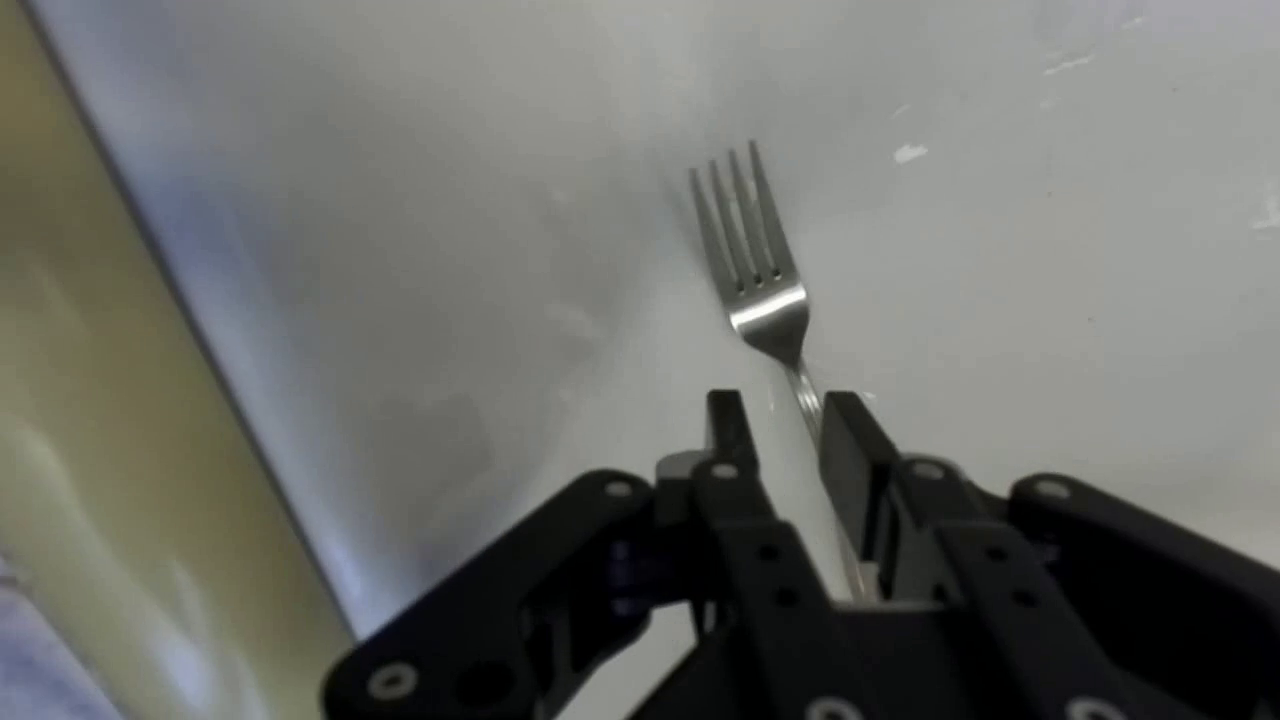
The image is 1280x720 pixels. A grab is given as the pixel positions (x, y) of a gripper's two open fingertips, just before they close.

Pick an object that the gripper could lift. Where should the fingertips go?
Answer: [[700, 331], [837, 283]]

